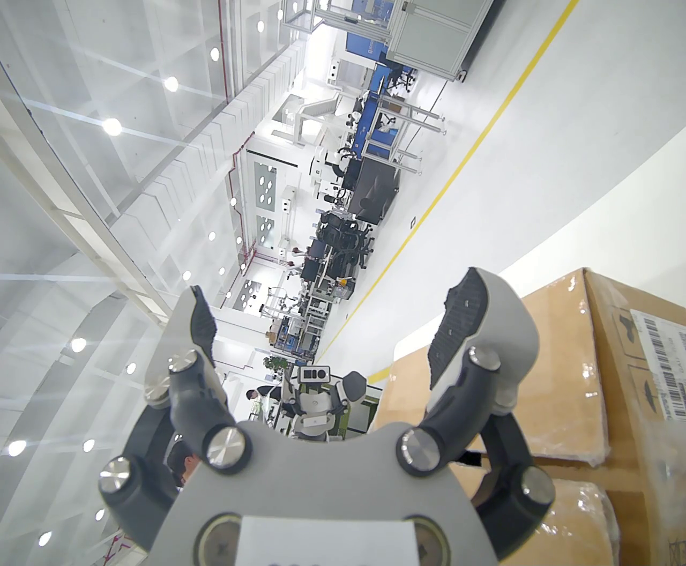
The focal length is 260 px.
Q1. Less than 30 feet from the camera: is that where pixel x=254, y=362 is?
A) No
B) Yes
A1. B

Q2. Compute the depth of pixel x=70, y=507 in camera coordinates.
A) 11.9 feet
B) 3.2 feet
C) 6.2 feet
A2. A

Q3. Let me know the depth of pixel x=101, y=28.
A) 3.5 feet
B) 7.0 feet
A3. B

